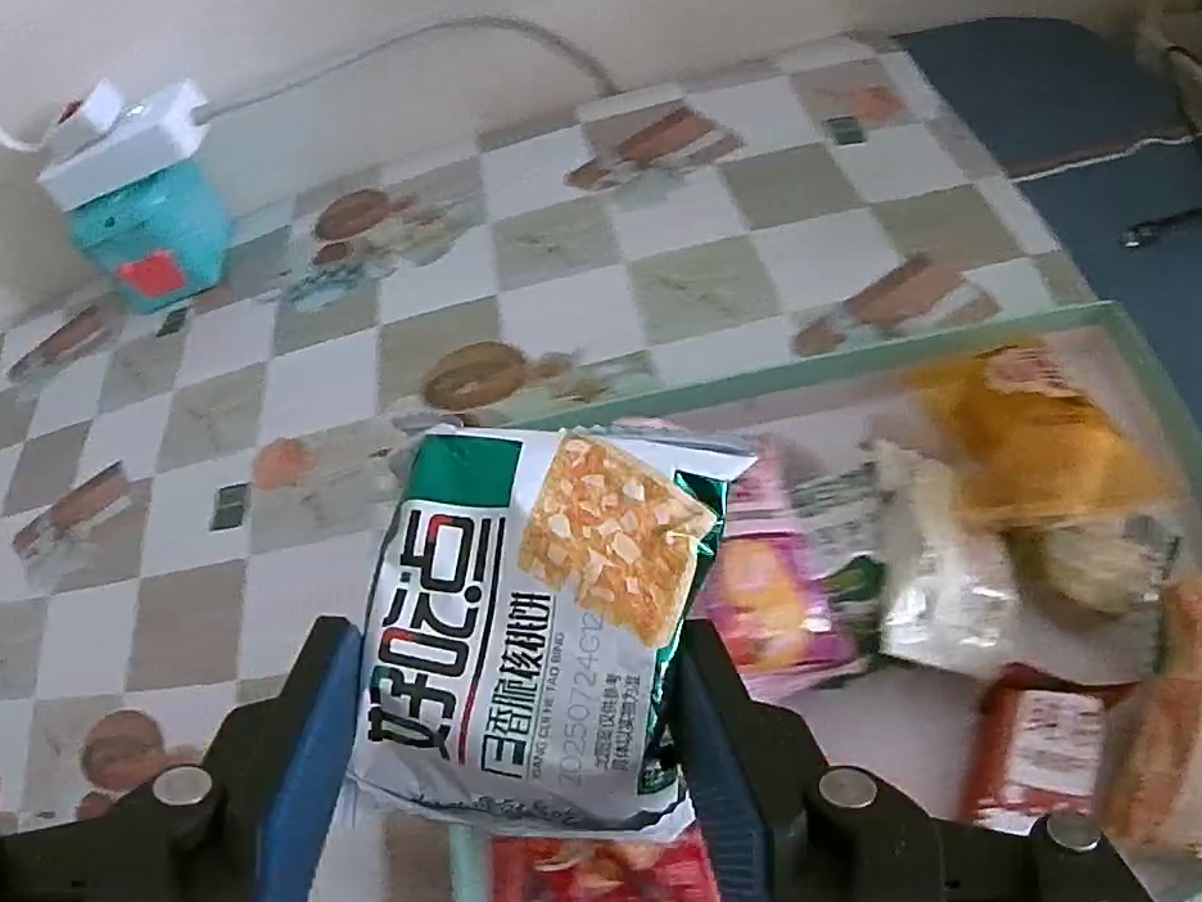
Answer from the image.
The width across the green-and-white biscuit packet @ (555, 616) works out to 4.9 cm.
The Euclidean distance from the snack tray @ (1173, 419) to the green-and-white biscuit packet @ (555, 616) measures 28.3 cm.
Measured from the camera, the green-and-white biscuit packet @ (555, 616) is 11.7 cm away.
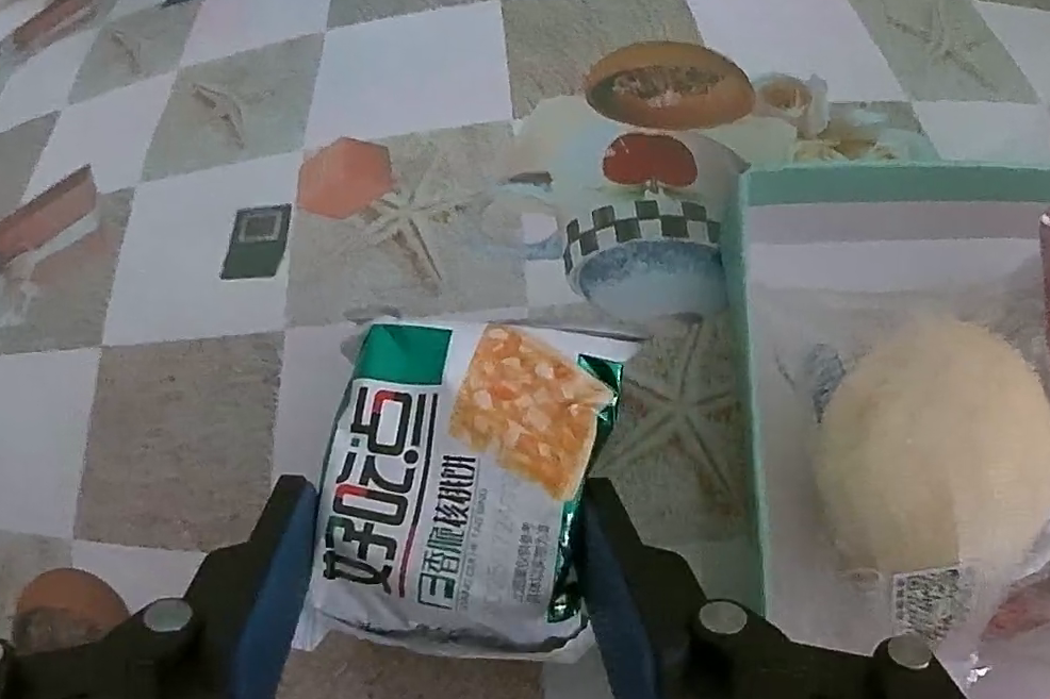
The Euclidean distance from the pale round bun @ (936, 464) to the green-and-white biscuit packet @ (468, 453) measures 8.7 cm.
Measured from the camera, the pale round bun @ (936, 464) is 8.8 cm away.
